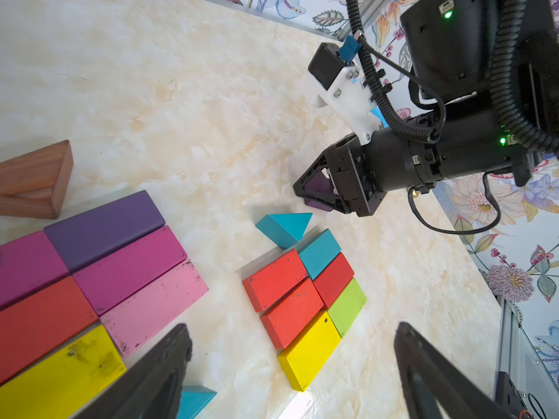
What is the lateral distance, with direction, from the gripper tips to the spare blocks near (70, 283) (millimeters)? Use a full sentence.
Measured left/right from the fingertips, the spare blocks sit 131 mm left.

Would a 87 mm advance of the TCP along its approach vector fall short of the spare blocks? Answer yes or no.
no

